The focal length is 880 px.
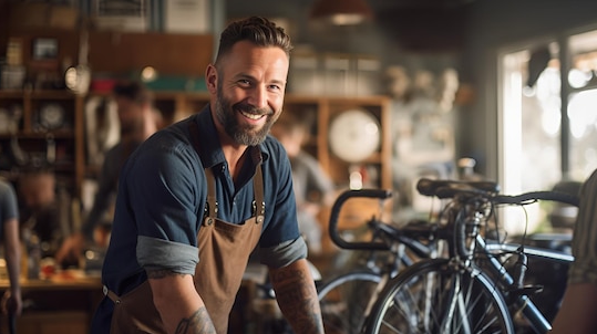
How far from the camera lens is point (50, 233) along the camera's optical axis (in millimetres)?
6229

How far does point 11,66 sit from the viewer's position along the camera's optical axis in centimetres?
786

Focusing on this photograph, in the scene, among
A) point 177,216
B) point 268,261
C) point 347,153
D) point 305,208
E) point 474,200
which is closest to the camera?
point 177,216

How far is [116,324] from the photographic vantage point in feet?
7.98

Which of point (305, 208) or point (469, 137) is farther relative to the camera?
point (469, 137)

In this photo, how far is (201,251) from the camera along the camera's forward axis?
2437 millimetres

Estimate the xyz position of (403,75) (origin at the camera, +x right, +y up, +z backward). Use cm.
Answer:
(113, 98, -950)

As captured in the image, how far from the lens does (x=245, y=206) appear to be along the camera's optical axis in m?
2.52

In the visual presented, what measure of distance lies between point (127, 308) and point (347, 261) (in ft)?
10.4

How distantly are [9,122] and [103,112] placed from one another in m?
0.83

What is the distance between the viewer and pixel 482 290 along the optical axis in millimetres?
3166

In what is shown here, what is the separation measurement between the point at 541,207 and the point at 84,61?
179 inches

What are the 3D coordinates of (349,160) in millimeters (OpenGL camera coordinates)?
(532, 64, -9208)

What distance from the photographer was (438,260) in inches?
126

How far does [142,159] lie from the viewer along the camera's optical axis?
7.36ft

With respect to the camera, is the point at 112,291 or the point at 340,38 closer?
the point at 112,291

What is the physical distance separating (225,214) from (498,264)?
4.12 feet

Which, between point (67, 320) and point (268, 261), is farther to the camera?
point (67, 320)

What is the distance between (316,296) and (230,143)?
1.76 feet

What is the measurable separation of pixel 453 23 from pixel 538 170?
211 centimetres

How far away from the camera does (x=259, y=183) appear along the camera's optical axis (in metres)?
2.52

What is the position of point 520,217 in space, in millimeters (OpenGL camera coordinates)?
(2197, -500, -8735)

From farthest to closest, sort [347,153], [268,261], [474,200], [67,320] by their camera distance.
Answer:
1. [347,153]
2. [67,320]
3. [474,200]
4. [268,261]
